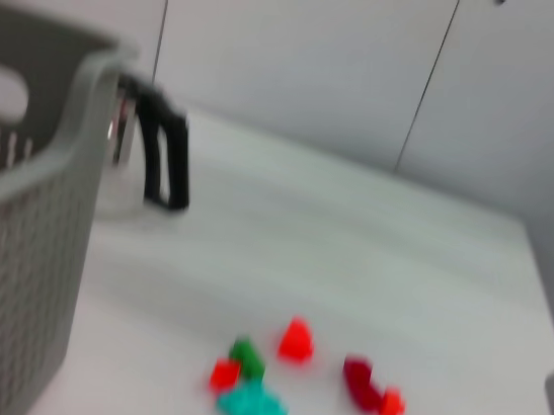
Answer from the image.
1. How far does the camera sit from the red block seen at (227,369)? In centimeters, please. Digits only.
38.4
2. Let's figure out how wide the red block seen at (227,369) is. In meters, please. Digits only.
0.016
